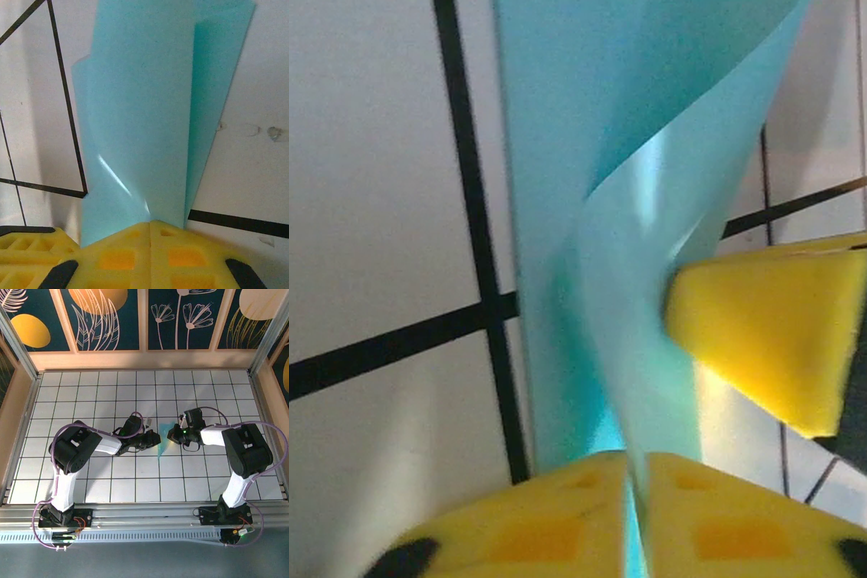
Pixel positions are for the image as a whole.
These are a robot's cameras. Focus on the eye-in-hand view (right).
How far sideways, vertically and forward or back is the paper near [598, 97] from the tool tip (mm)? Answer: 6 left, 55 up, 36 forward
